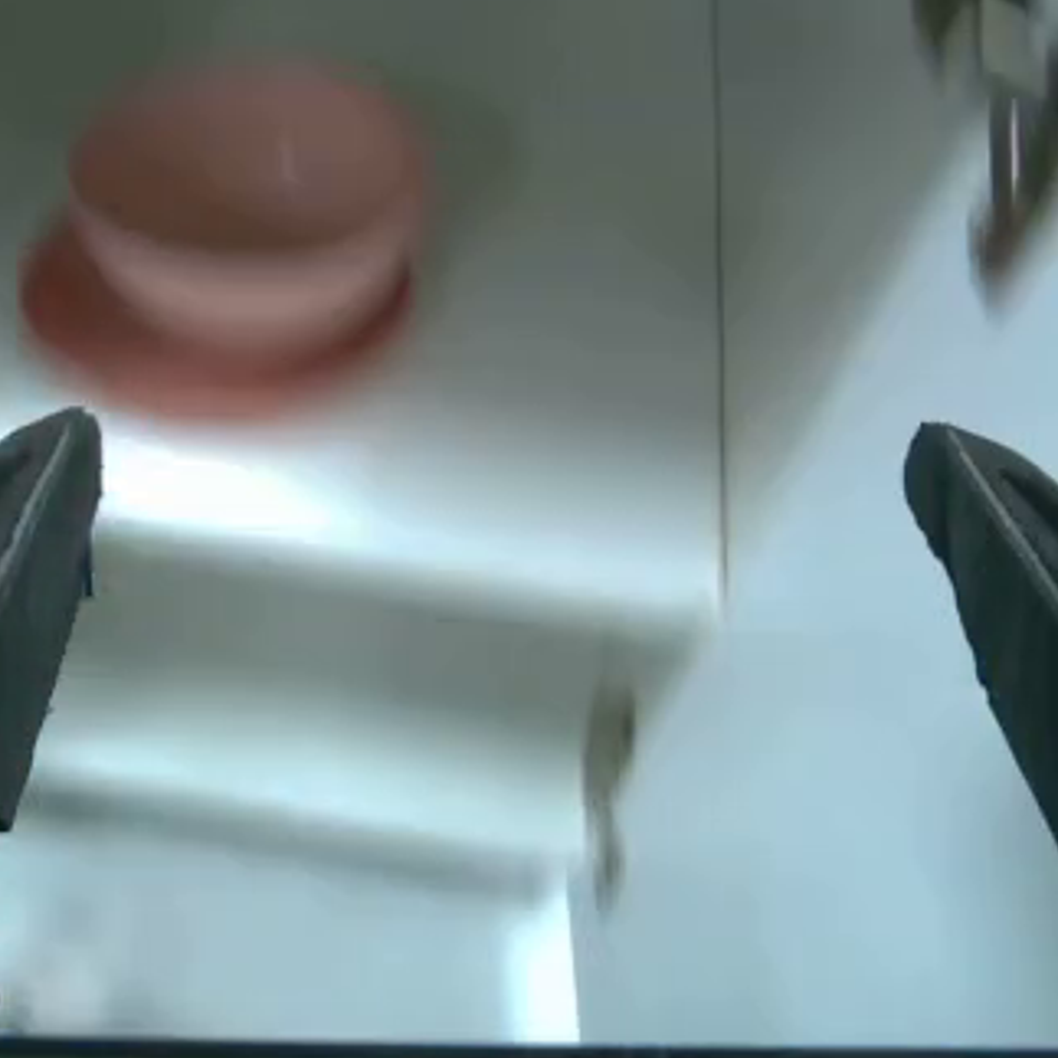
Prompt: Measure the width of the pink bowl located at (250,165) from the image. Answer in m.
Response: roughly 0.142m

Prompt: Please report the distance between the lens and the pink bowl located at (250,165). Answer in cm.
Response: Maybe 48.6cm.

